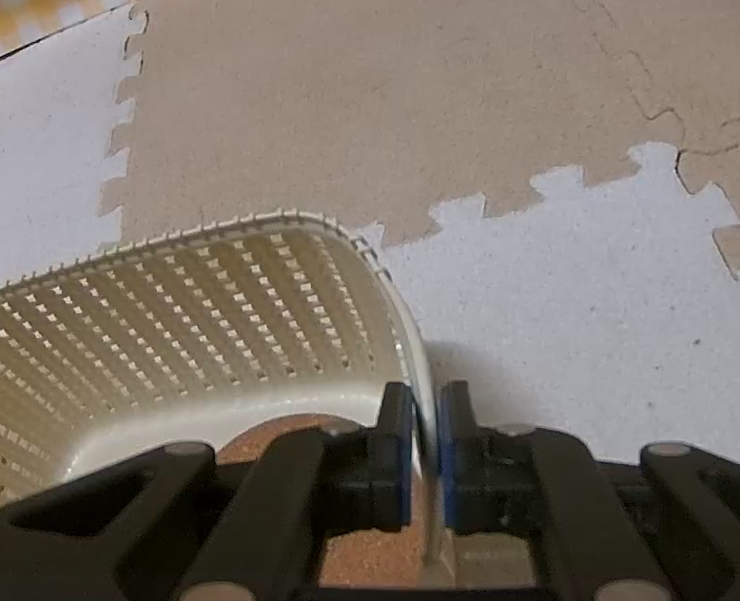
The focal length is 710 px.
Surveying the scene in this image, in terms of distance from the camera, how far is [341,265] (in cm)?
20.3

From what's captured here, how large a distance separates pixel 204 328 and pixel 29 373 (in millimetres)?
84

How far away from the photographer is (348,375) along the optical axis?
253mm

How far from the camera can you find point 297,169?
0.357 metres

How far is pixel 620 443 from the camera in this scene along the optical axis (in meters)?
0.245

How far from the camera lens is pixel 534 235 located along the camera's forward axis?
0.986 feet

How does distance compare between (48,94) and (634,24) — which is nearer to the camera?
(634,24)

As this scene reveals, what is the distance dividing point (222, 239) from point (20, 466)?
6.11 inches

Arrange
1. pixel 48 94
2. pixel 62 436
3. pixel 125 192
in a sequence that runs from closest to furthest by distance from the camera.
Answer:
pixel 62 436, pixel 125 192, pixel 48 94

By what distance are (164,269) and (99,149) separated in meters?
0.238

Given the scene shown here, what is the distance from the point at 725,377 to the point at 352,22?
0.298 m

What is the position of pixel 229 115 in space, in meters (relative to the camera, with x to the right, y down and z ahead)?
(-0.082, -0.105, 0.393)

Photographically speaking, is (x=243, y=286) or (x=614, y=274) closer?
(x=243, y=286)

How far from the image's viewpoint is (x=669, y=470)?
0.081 metres

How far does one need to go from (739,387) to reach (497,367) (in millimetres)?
95

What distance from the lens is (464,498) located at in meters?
0.098

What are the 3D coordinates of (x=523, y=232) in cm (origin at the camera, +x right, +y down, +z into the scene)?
(6.7, -2.9, 30.3)

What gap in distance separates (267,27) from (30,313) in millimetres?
273

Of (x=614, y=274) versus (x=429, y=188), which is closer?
(x=614, y=274)

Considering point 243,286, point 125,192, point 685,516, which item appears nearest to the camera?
point 685,516

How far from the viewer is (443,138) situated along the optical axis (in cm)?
34.2

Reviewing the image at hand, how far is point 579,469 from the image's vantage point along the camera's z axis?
86 millimetres

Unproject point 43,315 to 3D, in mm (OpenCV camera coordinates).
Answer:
(-115, 7, 231)
